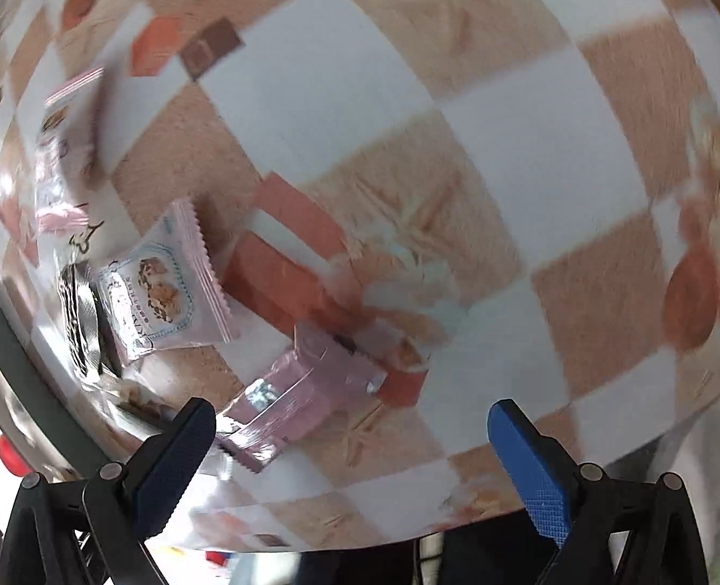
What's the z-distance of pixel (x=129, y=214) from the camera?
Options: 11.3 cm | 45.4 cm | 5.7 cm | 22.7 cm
11.3 cm

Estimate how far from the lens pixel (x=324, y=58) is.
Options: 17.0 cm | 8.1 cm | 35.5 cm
8.1 cm

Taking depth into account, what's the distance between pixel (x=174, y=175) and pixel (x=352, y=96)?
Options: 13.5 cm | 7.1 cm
7.1 cm

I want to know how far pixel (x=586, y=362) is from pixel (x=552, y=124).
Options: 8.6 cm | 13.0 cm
8.6 cm

